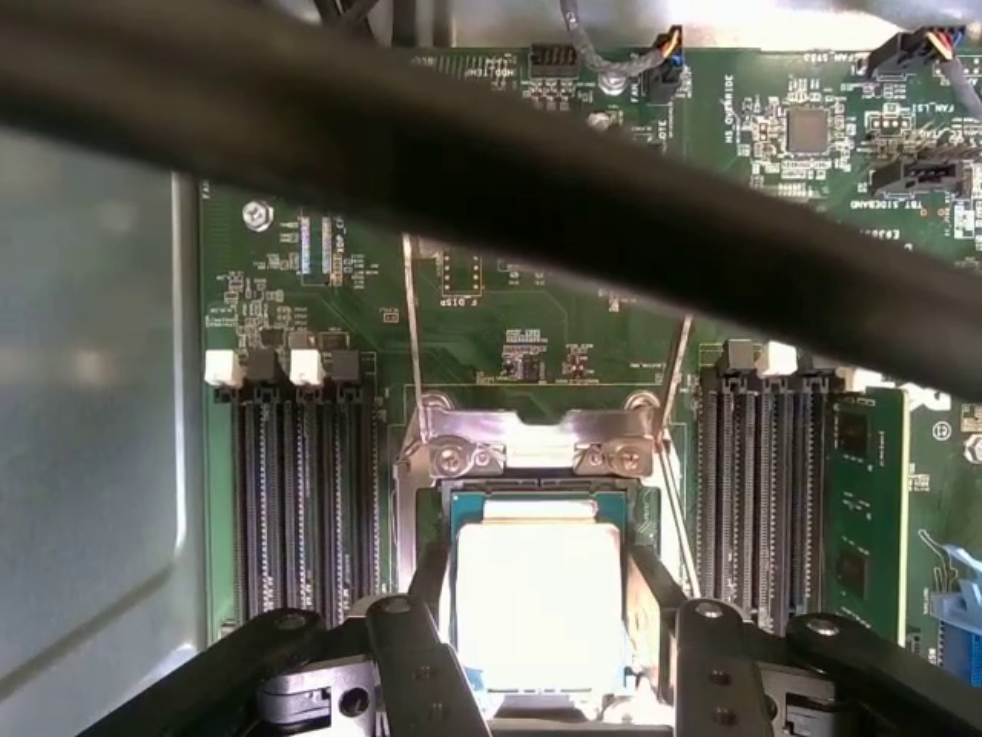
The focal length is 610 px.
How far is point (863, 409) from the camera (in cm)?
14.3
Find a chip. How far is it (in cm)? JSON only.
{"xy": [806, 122], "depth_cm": 15.9}
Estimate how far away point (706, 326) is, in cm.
16.1
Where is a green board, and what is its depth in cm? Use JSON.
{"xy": [488, 313], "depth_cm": 16.1}
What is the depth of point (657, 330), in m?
0.161
